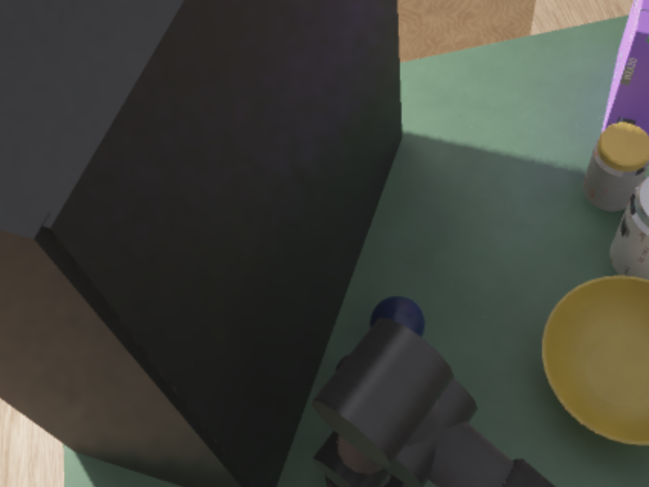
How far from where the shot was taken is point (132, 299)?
0.416 m

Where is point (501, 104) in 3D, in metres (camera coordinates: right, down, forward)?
(0.219, -0.172, 1.002)

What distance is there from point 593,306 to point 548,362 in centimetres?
8.5

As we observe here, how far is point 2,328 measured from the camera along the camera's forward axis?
483mm

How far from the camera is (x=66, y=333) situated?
44.4 centimetres

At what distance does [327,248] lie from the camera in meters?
0.772

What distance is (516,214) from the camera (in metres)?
0.928

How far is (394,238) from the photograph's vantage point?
0.929 metres

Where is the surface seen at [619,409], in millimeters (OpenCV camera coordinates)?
(291, 164, 808)

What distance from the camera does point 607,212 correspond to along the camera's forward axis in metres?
0.917

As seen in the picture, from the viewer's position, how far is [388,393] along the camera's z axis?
0.494m

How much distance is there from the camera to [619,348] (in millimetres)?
837

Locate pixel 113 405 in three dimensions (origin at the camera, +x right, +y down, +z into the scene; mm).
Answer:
(-140, 108, 575)
